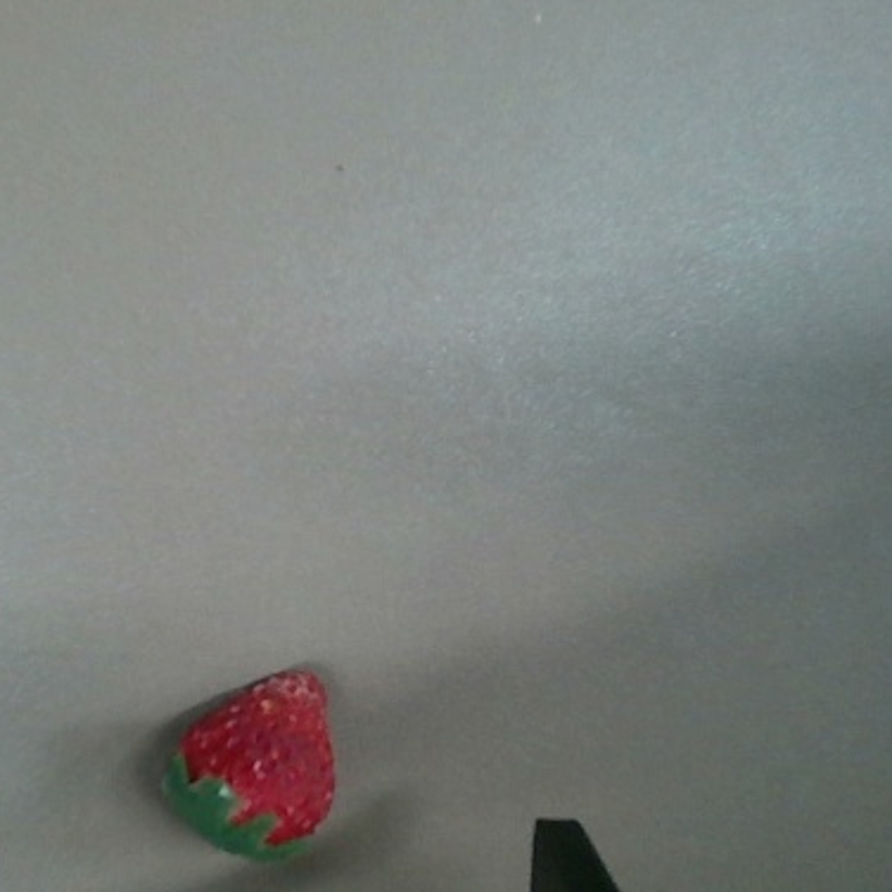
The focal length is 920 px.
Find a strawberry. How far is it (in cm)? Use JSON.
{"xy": [252, 767], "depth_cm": 17.0}
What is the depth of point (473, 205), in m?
0.194
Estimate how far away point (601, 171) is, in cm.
19.6
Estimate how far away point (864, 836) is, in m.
0.203
